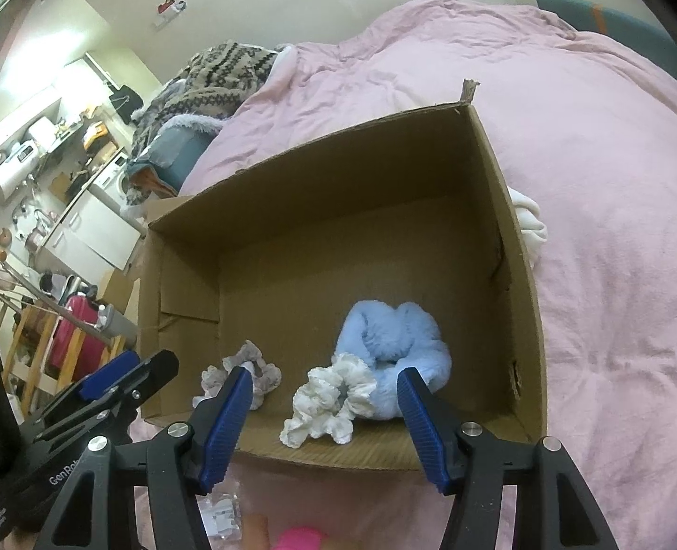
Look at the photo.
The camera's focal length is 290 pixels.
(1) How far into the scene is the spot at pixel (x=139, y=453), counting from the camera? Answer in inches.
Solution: 2.3 inches
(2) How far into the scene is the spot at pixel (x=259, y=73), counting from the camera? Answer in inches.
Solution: 30.0 inches
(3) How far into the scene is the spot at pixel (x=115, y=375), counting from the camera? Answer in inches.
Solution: 6.4 inches
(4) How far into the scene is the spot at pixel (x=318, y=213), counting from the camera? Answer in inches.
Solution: 9.9 inches
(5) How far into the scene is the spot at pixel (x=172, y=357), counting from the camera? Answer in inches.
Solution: 5.9 inches
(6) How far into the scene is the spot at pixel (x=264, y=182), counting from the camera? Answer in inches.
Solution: 7.8 inches
